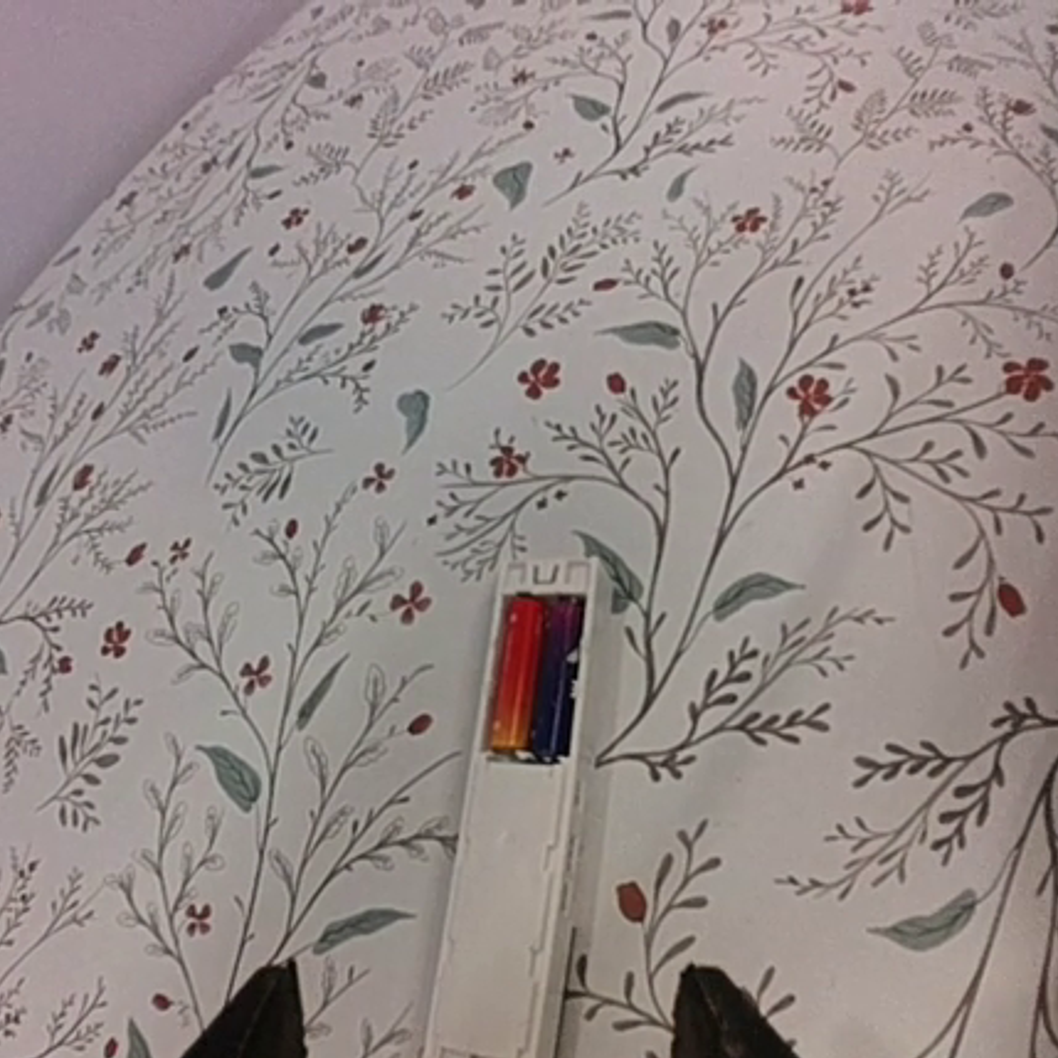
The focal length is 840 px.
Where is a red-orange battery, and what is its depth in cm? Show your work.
Position in the image: (524, 617)
Edge pixels: (505, 753), (529, 597)
Apparent size = √((529 - 505)² + (753 - 597)²) = 158 px
Real size ≈ 4.4 cm
Depth = focal length · real size / apparent size = 840 · 4.4 / 158 = 23.4 cm
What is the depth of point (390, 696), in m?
0.262
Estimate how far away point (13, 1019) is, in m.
0.262
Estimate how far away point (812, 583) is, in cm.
22.7
